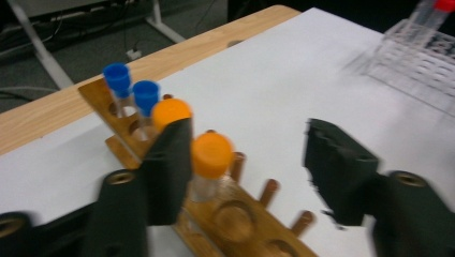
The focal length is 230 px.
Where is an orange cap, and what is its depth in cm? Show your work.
Position in the image: (213, 149)
Opposite edges: (213, 132), (213, 178)
Span in pixels = 178 − 132 = 46 px
Physical span ≈ 2.2 cm
Depth = focal length × physical span ÷ span in pixels = 230 × 2.2 ÷ 46 = 11.0 cm
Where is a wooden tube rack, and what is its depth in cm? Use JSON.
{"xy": [226, 227], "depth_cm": 12.6}
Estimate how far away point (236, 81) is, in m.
0.350
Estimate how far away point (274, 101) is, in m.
0.328
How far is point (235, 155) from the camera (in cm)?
17.1
